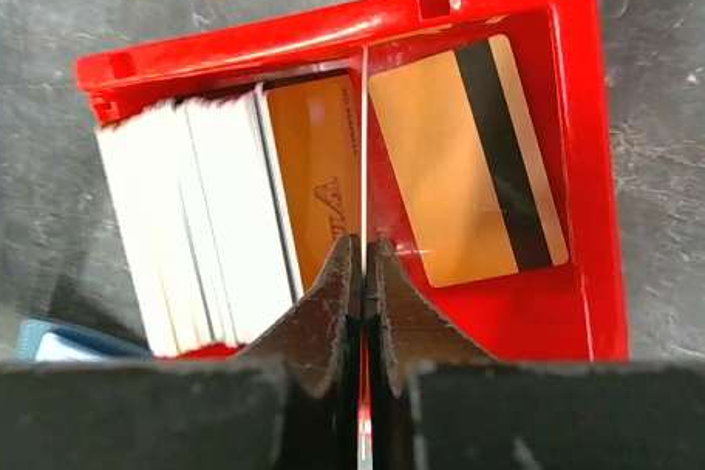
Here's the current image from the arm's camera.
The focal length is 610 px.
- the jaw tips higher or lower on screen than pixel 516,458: Higher
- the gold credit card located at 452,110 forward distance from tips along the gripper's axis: 0.060 m
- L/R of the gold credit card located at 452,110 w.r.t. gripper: Right
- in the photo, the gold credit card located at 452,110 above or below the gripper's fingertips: Above
